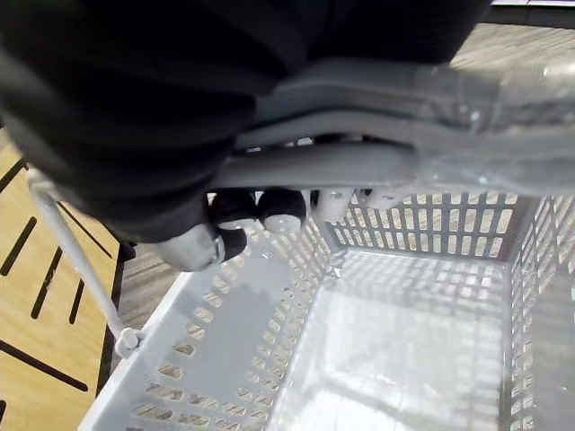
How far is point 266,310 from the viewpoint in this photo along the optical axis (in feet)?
0.88

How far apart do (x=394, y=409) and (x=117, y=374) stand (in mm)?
264

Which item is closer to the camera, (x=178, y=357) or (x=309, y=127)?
(x=309, y=127)

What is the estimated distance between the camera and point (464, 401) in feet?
0.85

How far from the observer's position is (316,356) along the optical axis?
1.031ft

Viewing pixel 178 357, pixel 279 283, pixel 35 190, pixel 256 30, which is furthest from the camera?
pixel 279 283

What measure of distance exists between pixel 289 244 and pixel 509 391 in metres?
0.25

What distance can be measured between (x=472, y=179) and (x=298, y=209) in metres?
0.05

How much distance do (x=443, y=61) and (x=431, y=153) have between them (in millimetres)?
20

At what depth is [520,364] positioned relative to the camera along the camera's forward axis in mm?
235

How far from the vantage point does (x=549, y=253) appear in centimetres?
21.0

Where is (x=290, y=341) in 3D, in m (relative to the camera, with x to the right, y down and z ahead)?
(0.012, 0.132, 0.308)

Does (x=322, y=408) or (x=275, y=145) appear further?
(x=322, y=408)

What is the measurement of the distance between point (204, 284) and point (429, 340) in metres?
0.26

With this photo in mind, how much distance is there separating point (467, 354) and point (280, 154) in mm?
321

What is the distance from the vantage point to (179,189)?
6.5 centimetres

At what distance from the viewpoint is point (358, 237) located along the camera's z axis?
35.6 cm

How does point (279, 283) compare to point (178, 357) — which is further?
point (279, 283)

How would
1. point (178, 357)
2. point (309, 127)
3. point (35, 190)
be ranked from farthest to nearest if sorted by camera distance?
1. point (178, 357)
2. point (35, 190)
3. point (309, 127)

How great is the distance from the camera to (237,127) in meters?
0.06

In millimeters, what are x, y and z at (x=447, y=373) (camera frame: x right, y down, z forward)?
(172, 151, 277)

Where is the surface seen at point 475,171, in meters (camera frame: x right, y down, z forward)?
(0.045, -0.012, 0.062)

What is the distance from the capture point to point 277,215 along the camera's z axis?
9.5cm
